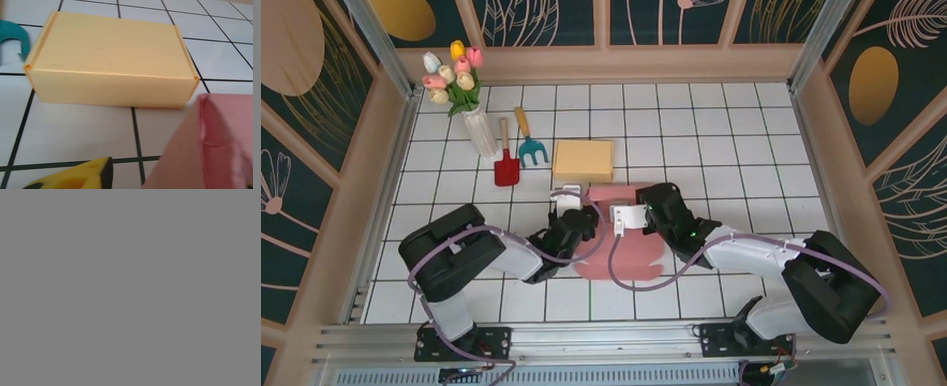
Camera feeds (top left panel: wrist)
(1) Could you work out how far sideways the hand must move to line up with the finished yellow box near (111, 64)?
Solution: Left by 0.9 inches.
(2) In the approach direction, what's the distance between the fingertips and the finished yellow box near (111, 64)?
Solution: 3.2 inches.
